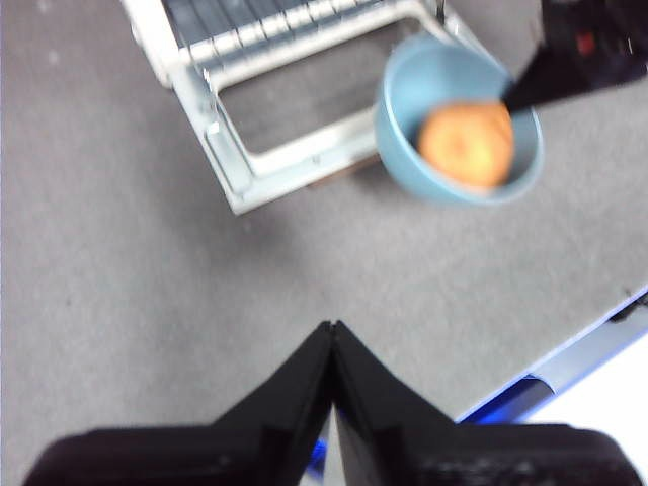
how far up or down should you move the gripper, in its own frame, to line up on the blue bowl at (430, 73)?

7.0 cm up

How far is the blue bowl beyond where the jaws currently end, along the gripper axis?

29.3 cm

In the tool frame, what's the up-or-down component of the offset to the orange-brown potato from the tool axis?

2.6 cm up

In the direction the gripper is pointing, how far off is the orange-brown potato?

24.3 cm

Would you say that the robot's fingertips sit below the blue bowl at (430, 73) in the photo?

yes

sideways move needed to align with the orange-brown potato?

9.7 cm to the right

